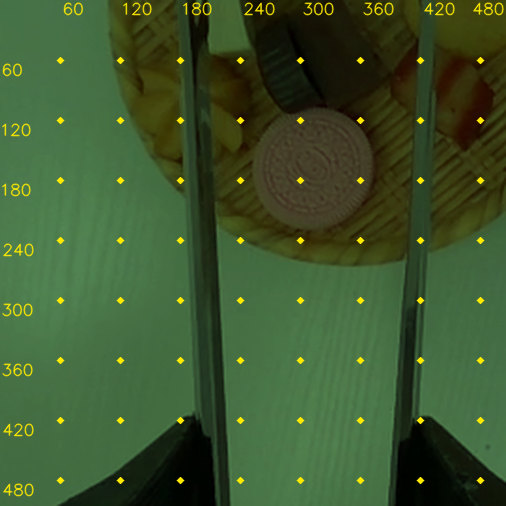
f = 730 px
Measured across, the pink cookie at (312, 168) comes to 44mm.
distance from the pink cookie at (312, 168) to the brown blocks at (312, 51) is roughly 40mm
